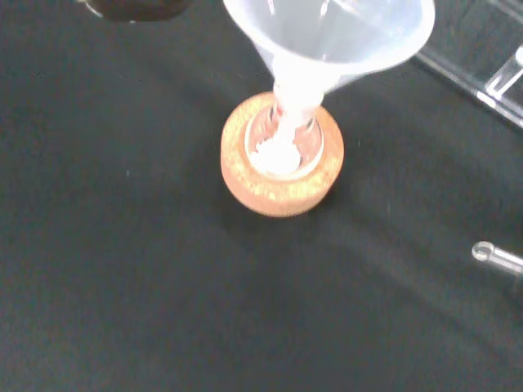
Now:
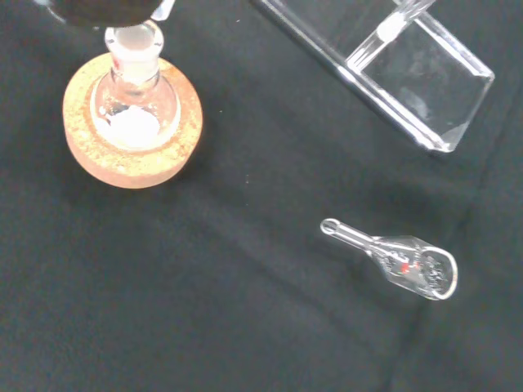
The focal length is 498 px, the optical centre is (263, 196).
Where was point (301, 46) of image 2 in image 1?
[435, 77]
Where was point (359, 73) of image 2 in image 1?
[500, 97]
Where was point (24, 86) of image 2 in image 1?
[188, 131]
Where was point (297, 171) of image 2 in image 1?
[439, 197]
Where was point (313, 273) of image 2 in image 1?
[466, 301]
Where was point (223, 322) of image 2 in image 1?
[373, 348]
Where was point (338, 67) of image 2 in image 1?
[477, 93]
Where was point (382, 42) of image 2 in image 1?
[520, 68]
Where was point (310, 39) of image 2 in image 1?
[444, 69]
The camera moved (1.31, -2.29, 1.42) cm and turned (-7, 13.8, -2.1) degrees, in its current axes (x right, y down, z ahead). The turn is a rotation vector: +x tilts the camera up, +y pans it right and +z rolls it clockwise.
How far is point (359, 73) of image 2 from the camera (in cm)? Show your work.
Match in image 1: (500, 97)
Lens distortion: small
Without the rotation = (500, 97) rotated by (7, -13.8, 2.1) degrees = (375, 49)
Parallax in y = 49 − 73 = -24 px
Pixels from centre = 49 − 196 = -147 px
Depth = (focal length × move down − pixels from centre × move ahead) / parallax = (498 × (-2.29) − (-147) × 1.42) / (-24) = (-1140.42 − (-208.74)) / (-24) = -931.68 / (-24) = 38.8 cm
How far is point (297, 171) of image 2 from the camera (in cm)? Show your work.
Match in image 1: (439, 197)
Lens distortion: small
Without the rotation = (439, 197) rotated by (7, -13.8, 2.1) degrees = (314, 141)
Parallax in y = 141 − 171 = -30 px
Pixels from centre = 141 − 196 = -55 px
Depth = (focal length × move down − pixels from centre × move ahead) / parallax = (498 × (-2.29) − (-55) × 1.42) / (-30) = (-1140.42 − (-78.1)) / (-30) = -1062.32 / (-30) = 35.4 cm
